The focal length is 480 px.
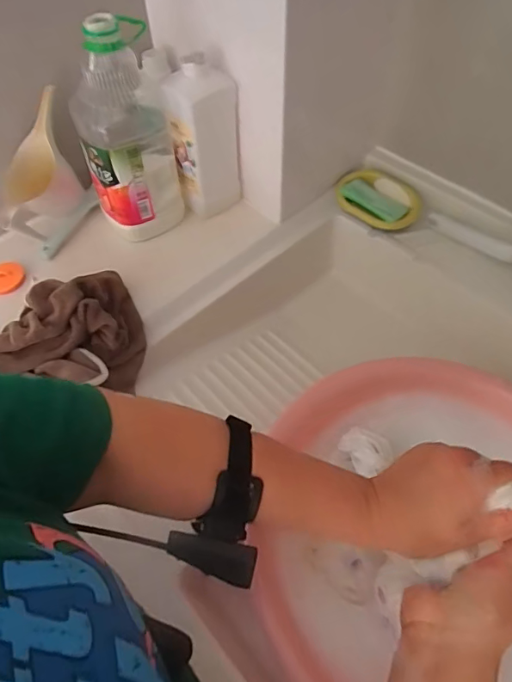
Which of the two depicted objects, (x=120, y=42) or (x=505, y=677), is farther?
(x=120, y=42)

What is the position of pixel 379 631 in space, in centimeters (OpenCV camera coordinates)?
(11.1, 26.1, 46.7)

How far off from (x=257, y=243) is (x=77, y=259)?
0.878ft

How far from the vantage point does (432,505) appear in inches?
14.96

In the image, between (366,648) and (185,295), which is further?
(185,295)

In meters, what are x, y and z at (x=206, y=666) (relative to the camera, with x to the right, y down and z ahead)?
(-0.044, 0.280, 0.447)

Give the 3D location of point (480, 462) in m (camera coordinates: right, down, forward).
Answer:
(0.172, 0.091, 0.384)

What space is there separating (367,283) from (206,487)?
0.48 meters

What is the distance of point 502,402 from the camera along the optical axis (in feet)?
1.79

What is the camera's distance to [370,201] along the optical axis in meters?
0.73

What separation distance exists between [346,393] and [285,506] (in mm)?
199

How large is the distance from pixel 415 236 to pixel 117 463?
0.56m

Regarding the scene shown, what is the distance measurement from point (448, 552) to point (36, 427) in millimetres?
309

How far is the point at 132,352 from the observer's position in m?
0.61

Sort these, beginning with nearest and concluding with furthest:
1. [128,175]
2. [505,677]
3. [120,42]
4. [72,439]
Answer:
[72,439] < [505,677] < [120,42] < [128,175]

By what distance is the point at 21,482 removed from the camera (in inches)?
11.37

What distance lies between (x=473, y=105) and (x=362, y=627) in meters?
0.67

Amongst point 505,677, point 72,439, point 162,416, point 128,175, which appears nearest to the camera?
point 72,439

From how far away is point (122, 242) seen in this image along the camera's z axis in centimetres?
70.4

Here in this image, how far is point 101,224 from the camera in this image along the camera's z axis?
0.70 metres

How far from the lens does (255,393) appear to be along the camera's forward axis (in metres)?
0.67

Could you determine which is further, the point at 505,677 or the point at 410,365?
the point at 410,365

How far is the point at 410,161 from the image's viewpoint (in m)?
0.76
